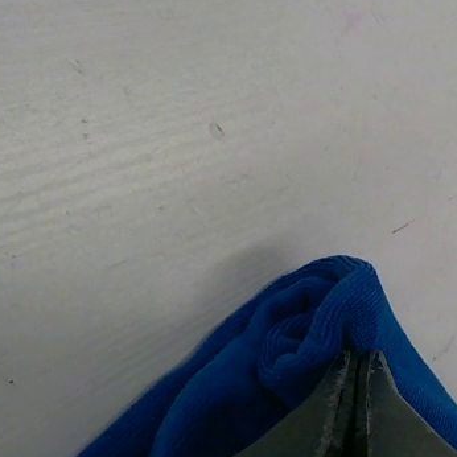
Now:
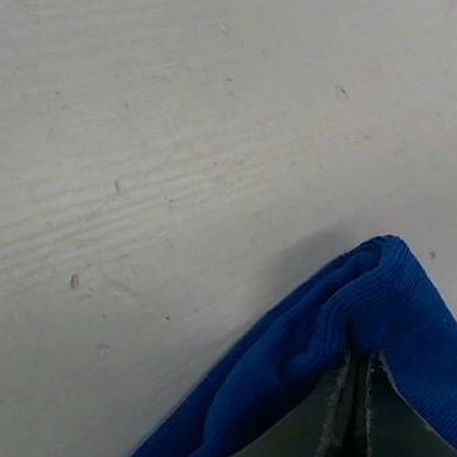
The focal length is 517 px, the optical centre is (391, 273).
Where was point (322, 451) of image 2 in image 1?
on the gripper
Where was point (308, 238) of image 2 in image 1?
[177, 286]
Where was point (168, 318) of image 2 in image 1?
[11, 384]
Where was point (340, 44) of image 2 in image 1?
[215, 78]
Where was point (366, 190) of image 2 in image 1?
[244, 232]
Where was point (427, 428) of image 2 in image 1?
on the gripper
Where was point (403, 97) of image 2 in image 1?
[287, 131]
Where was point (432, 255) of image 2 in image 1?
hidden
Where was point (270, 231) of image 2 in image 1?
[133, 282]
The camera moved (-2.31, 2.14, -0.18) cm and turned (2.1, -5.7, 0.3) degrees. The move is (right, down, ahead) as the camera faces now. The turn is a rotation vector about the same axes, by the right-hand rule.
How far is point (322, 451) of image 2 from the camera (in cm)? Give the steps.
In image 1: it moves with the camera, so can't triangulate
Estimated depth ≈ 7.9 cm
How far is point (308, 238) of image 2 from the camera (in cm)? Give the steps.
In image 1: (177, 286)
Lens distortion: small
Corrected for the turn = (177, 286) rotated by (-2.1, 5.7, -0.3) degrees = (235, 305)
Parallax in x = 235 − 308 = -73 px
Pixels from centre = 235 − 391 = -156 px
Depth = (focal length × move right − pixels from centre × move ahead) ÷ parallax = (517 × (-2.31) − (-156) × (-0.18)) ÷ (-73) = (-1194.27 − 28.08) ÷ (-73) = -1222.35 ÷ (-73) = 16.7 cm
